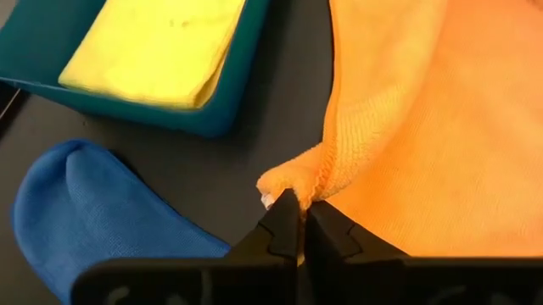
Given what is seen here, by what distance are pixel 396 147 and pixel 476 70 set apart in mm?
101

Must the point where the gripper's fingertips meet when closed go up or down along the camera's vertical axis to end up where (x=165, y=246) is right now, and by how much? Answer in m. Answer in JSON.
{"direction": "down", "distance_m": 0.049}

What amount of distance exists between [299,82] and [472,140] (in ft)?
0.495

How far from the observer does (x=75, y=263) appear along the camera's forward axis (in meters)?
0.216

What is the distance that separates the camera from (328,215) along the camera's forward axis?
8.0cm

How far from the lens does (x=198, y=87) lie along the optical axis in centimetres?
22.8

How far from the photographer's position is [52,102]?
0.913ft

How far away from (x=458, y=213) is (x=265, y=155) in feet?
0.512

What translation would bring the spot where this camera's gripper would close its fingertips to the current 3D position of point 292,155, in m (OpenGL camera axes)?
(0.006, 0.019, -0.127)

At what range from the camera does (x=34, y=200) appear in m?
0.227

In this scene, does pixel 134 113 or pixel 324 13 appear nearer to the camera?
pixel 134 113

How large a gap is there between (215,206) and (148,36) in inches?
7.03

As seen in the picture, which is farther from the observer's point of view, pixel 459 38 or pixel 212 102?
pixel 459 38

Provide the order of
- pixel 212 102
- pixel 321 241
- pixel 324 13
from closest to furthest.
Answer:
pixel 321 241, pixel 212 102, pixel 324 13

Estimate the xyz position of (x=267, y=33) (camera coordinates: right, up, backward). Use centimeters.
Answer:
(-0.6, 12.2, -27.5)

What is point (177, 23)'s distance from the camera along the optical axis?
26.6cm

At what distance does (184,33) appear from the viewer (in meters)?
0.261

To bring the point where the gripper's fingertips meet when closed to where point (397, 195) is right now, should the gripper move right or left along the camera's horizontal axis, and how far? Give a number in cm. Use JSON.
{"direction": "right", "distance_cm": 8.4}

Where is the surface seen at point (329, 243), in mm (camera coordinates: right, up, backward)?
(14, -22, -67)

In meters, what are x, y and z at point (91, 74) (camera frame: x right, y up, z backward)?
(-0.172, 0.076, -0.256)

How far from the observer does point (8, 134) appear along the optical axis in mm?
273

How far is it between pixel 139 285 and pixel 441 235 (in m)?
0.221

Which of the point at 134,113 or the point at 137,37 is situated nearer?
the point at 134,113

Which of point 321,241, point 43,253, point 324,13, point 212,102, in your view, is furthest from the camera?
point 324,13

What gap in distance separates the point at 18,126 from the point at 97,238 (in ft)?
0.550

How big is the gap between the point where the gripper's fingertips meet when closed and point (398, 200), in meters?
0.131

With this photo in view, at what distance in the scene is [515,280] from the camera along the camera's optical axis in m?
0.036
